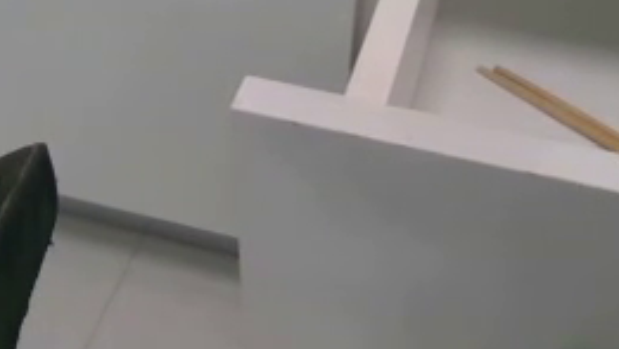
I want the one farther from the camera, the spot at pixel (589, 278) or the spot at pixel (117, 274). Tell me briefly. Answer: That would be the spot at pixel (117, 274).
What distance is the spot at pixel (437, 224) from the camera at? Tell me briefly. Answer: Around 26.6 centimetres.
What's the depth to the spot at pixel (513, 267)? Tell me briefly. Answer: Its depth is about 27.1 centimetres.
